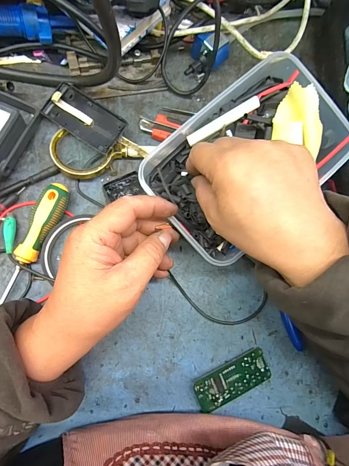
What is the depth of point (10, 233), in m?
0.29
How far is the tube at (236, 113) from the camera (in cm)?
27.7
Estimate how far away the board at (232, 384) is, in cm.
30.0
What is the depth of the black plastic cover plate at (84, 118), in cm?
31.5
